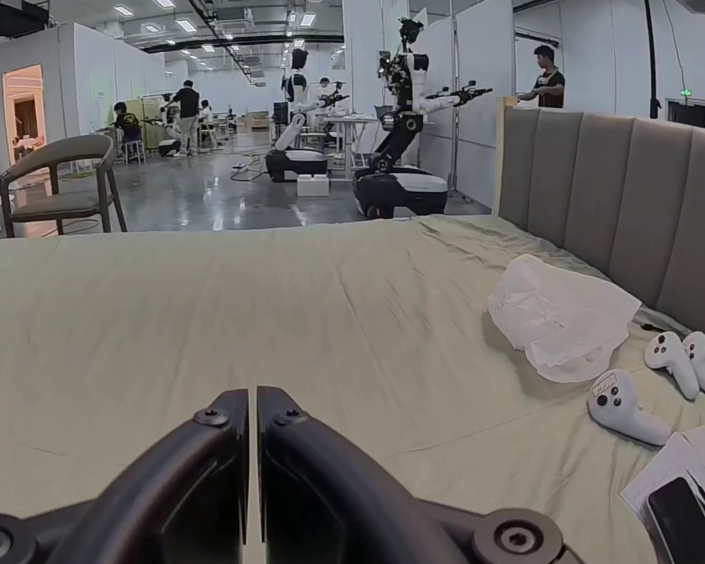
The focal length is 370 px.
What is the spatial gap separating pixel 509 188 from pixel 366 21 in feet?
18.366

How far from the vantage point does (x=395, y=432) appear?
0.394 m

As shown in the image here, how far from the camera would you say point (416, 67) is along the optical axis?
2251 mm

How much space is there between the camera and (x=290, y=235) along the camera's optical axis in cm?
96.4

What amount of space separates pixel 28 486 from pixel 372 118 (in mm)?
3977

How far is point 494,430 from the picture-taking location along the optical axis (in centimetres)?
39.6

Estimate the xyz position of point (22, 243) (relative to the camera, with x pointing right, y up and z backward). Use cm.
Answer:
(-99.3, 8.9, -80.0)

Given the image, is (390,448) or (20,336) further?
(20,336)

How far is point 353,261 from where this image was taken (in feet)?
2.649

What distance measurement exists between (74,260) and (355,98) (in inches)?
226.69

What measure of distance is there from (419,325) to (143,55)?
850.5 cm

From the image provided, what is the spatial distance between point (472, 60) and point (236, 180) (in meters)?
3.009

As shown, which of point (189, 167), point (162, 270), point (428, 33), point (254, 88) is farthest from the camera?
point (254, 88)

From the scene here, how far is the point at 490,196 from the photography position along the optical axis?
2.953m

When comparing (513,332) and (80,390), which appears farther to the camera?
(513,332)

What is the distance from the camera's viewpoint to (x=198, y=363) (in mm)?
463

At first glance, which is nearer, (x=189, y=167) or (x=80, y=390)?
(x=80, y=390)

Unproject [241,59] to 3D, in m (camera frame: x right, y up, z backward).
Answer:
(-2.175, 4.721, -6.561)

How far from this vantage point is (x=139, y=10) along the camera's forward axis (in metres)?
5.596

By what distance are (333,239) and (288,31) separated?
7.991m

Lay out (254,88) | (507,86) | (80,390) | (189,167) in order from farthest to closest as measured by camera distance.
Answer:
1. (254,88)
2. (189,167)
3. (507,86)
4. (80,390)

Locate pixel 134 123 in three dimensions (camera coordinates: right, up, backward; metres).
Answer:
(-3.948, 2.913, -5.474)

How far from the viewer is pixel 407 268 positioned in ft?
2.599
